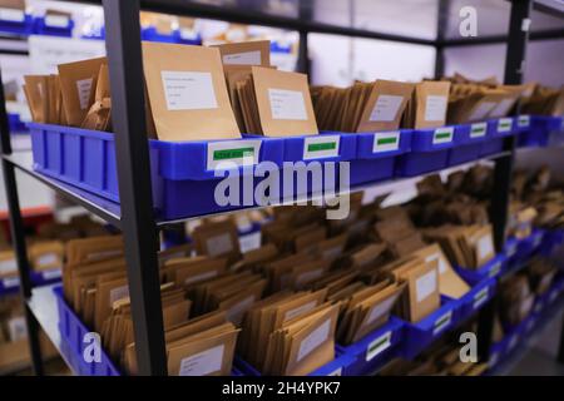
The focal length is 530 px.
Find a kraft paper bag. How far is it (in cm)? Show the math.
Position in the image: (187, 93)
Endpoints: (157, 43), (216, 138)
Size in pixels = √((216 − 157)² + (138 − 43)²) = 112 px
True size ≈ 16.8 cm
Distance from the camera = focal length × true size ÷ size in pixels = 530 × 16.8 ÷ 112 = 79.5 cm
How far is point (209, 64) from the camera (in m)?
0.830
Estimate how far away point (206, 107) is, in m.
0.819
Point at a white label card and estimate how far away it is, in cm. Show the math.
Position in the image: (188, 90)
Endpoints: (163, 84), (214, 97)
Size in pixels = √((214 − 163)² + (97 − 84)²) = 53 px
True size ≈ 8.0 cm
Distance from the camera = focal length × true size ÷ size in pixels = 530 × 8.0 ÷ 53 = 80.0 cm
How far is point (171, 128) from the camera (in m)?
0.776
